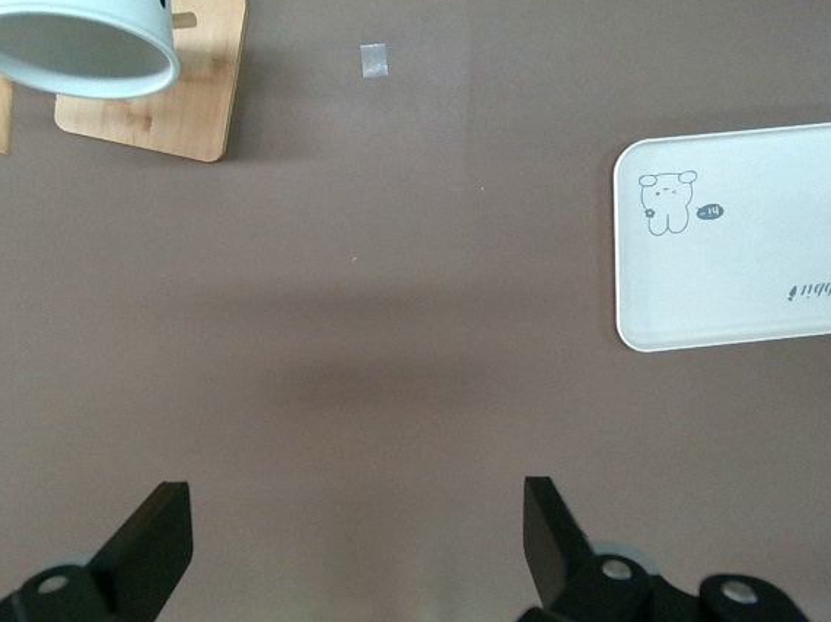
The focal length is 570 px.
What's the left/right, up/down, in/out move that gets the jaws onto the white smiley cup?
Move 13.6 centimeters to the left, 17.8 centimeters up and 10.4 centimeters forward.
